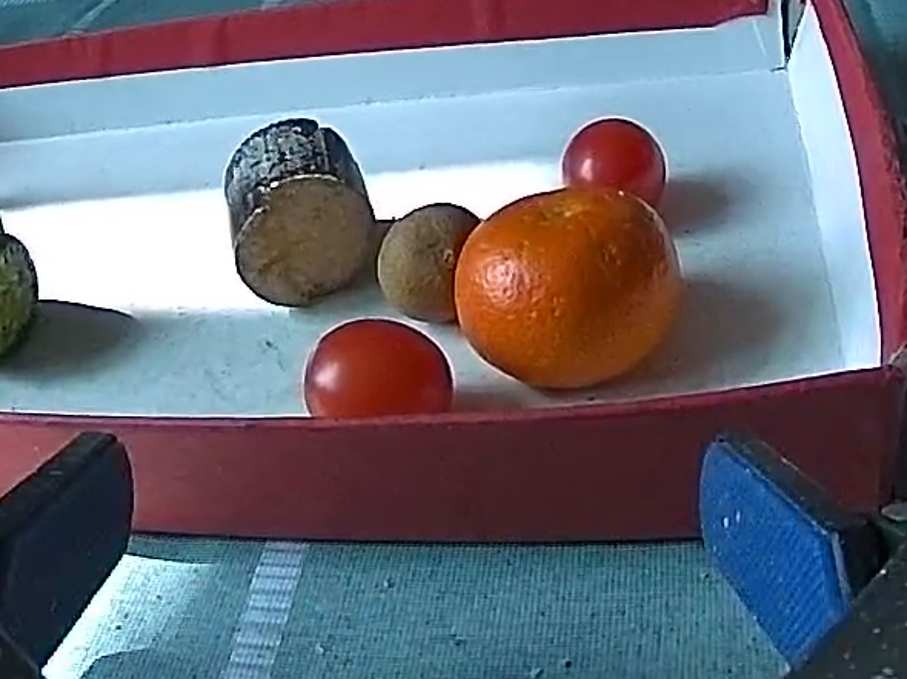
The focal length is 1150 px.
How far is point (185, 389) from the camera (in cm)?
25.1
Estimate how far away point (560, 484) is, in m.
0.180
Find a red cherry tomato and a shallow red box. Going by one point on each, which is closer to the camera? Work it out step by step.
Red cherry tomato: pixel (366, 369), depth ~ 21.4 cm
Shallow red box: pixel (93, 140), depth ~ 37.7 cm
Compare the depths: 21.4 < 37.7
Closer: red cherry tomato
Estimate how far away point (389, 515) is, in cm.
19.2
